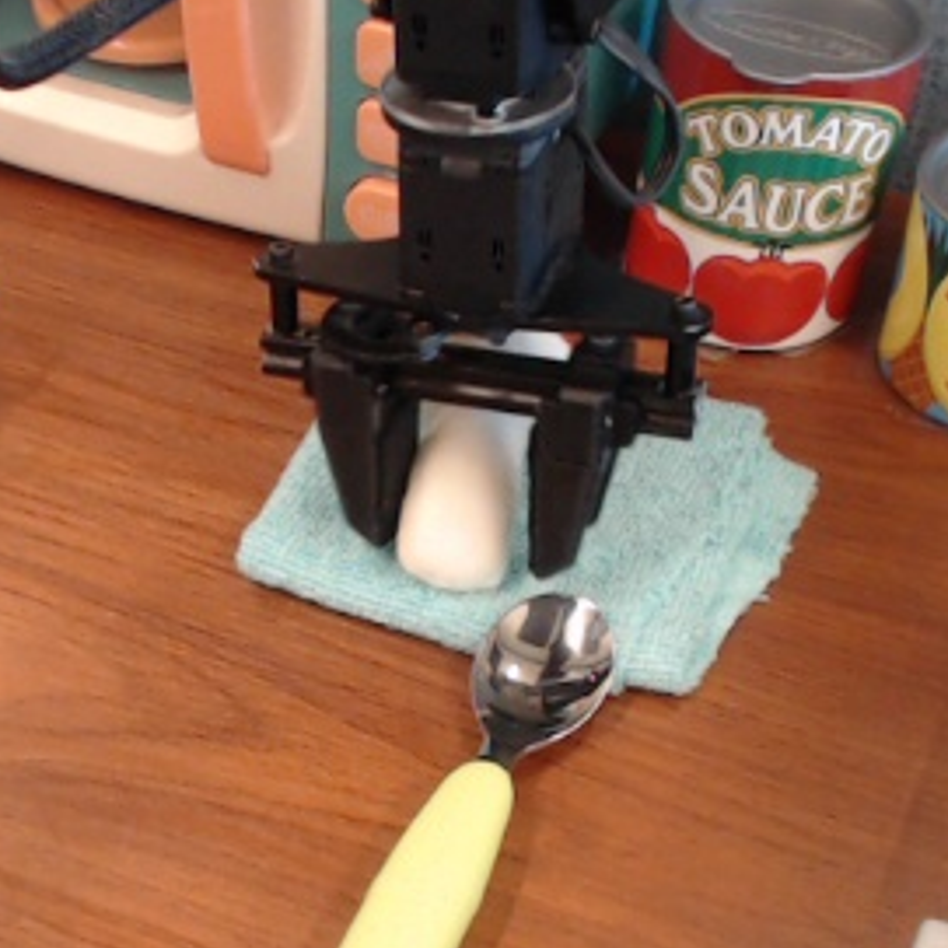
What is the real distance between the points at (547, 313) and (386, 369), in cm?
4.4
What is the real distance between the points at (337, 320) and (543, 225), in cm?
5.2
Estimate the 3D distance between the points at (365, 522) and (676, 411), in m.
0.081
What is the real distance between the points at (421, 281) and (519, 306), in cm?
2.2
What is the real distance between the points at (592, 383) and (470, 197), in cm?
4.9
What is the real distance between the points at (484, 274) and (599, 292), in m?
0.027
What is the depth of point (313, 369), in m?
0.486
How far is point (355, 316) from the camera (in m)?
0.474
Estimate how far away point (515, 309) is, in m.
0.450
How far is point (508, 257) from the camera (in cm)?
44.3
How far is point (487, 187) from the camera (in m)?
0.434
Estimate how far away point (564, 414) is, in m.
0.458
